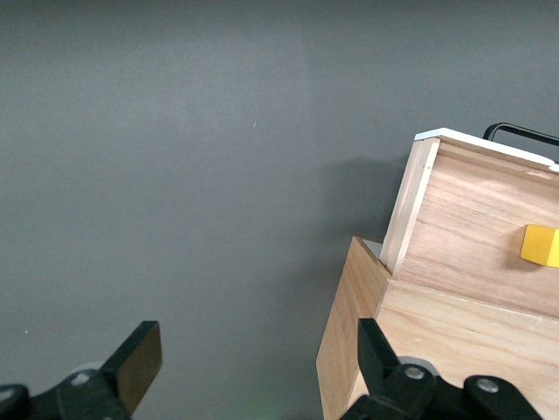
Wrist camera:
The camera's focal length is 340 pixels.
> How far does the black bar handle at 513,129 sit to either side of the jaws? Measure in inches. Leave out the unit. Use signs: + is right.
12.1
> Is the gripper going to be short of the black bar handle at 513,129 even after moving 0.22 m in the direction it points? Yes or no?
Yes
